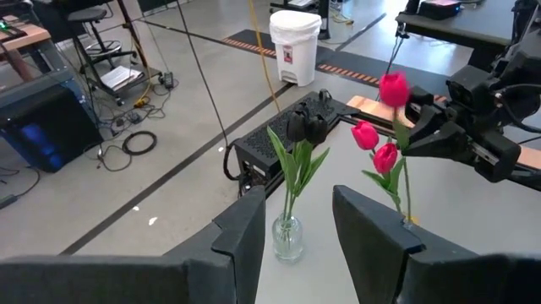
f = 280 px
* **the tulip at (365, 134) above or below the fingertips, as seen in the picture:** above
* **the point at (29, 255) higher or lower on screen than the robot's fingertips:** lower
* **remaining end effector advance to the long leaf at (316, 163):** 34.1 centimetres
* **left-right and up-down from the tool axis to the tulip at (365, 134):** right by 12.0 centimetres; down by 5.0 centimetres
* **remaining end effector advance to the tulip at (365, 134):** 27.8 centimetres
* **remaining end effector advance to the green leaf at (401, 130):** 29.3 centimetres
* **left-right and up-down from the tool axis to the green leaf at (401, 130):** right by 17.7 centimetres; down by 4.7 centimetres
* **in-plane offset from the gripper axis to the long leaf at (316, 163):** right by 6.3 centimetres; down by 11.9 centimetres
